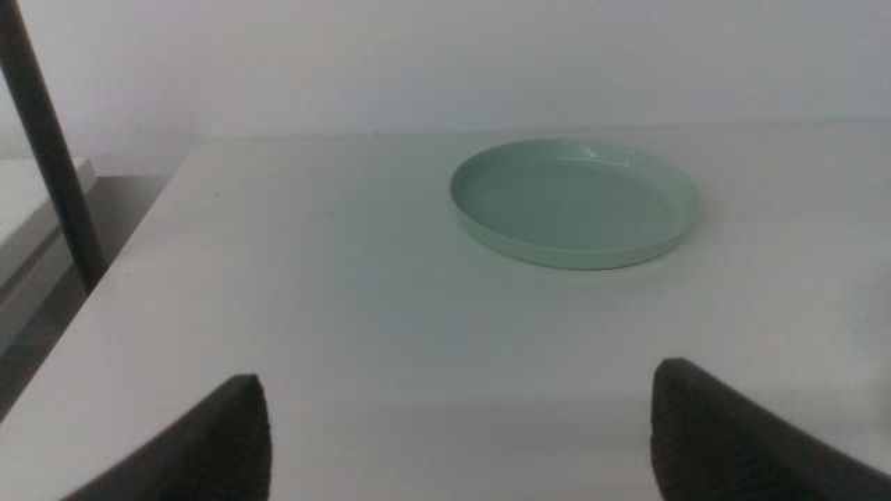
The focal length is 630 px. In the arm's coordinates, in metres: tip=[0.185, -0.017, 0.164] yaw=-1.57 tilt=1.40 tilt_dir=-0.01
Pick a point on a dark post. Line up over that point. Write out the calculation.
Dark post: pixel (22, 75)
Where the gripper would land: below the image
Offset right in the image ≈ -0.240 m
Offset up in the image ≈ 0.275 m
Image right, in the arm's axes = (cos(yaw), sin(yaw)) = (cos(-1.57), sin(-1.57)) = (0.001, -1.000)
Image up, in the arm's axes = (-sin(yaw), cos(yaw)) = (1.000, 0.001)
Move = offset right × image right + offset up × image up = -0.240 × (0.001, -1.000) + 0.275 × (1.000, 0.001) = (0.275, 0.240) m
Goal = tip + move = (0.185, -0.017) + (0.275, 0.240) = (0.460, 0.223) m
Length of the move = √(0.275² + 0.240²) = 0.365 m
Lined up before the move (within 0.02 m)? 0.365 ≥ 0.02, so no
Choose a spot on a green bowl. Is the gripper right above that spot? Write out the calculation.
Green bowl: pixel (574, 203)
Where the gripper would land: below the image
Offset right in the image ≈ 0.107 m
Offset up in the image ≈ 0.361 m
Image right, in the arm's axes = (cos(yaw), sin(yaw)) = (cos(-1.57), sin(-1.57)) = (0.001, -1.000)
Image up, in the arm's axes = (-sin(yaw), cos(yaw)) = (1.000, 0.001)
Move = offset right × image right + offset up × image up = 0.107 × (0.001, -1.000) + 0.361 × (1.000, 0.001) = (0.361, -0.107) m
Goal = tip + move = (0.185, -0.017) + (0.361, -0.107) = (0.546, -0.124) m
Length of the move = √(0.361² + (-0.107)²) = 0.377 m
Lined up (within 0.02 m)? 0.377 ≥ 0.02, so no
